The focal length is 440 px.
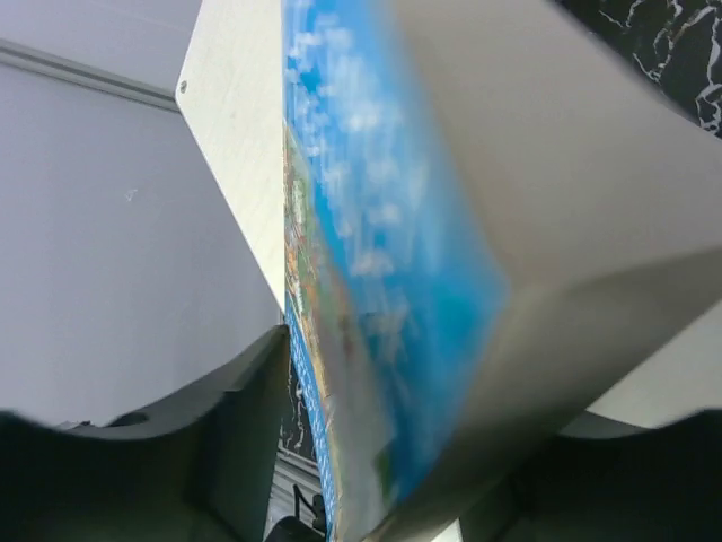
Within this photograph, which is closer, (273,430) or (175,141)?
(273,430)

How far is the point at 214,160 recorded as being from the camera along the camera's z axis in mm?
364

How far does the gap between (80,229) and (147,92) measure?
27.8 cm

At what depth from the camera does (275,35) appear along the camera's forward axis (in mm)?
309

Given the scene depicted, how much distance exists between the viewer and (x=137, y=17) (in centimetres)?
62.2

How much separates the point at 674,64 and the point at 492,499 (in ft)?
1.486

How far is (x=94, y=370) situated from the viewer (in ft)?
2.480

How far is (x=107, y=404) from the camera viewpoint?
76.9 cm

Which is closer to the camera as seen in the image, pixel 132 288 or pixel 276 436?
pixel 276 436

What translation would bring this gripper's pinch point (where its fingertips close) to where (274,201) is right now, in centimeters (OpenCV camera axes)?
(-5.8, -6.9, 14.4)

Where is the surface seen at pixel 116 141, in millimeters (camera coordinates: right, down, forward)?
(-444, -239, 782)

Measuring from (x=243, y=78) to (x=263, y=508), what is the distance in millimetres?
324

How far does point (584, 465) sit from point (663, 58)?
0.469m

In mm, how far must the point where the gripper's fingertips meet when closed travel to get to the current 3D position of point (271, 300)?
872

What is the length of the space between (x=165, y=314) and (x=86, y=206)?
0.765 feet

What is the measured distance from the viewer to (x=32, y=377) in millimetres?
697

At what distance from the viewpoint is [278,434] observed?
0.117 meters

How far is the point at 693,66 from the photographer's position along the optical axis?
1.224ft

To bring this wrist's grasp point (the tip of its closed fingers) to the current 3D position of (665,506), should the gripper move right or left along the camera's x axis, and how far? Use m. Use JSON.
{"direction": "right", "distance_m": 0.027}

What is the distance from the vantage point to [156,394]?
0.825m

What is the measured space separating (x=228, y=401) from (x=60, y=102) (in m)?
0.860

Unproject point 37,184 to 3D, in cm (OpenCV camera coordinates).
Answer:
(-52.8, -14.7, 70.4)

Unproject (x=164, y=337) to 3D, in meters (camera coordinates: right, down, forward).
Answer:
(-0.383, 0.116, 0.836)

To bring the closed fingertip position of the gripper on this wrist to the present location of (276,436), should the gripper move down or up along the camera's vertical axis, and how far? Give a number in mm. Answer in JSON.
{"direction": "down", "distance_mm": 22}

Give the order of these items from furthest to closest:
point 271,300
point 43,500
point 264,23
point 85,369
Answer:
point 271,300, point 85,369, point 264,23, point 43,500

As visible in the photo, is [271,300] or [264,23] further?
[271,300]

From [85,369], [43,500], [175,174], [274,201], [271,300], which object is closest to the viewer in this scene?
[43,500]
